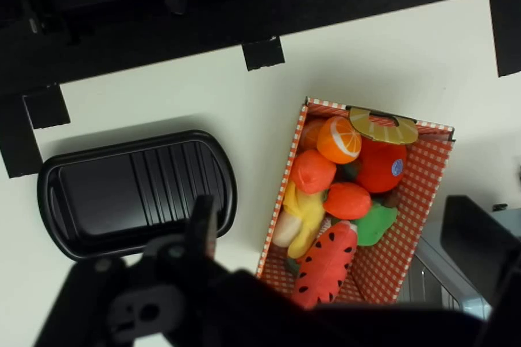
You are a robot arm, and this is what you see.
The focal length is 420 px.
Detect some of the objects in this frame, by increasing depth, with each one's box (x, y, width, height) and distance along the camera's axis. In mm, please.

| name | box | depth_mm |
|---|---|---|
| toy orange | [317, 116, 45, 48] | 469 |
| toy orange | [291, 149, 46, 45] | 487 |
| toy orange | [323, 183, 48, 36] | 503 |
| toy watermelon slice | [291, 221, 66, 88] | 511 |
| toy orange | [299, 118, 27, 33] | 517 |
| green toy pepper | [353, 194, 45, 52] | 529 |
| yellow toy banana | [283, 182, 42, 77] | 529 |
| red checkered box | [256, 98, 198, 205] | 557 |
| black tray | [38, 130, 198, 130] | 582 |

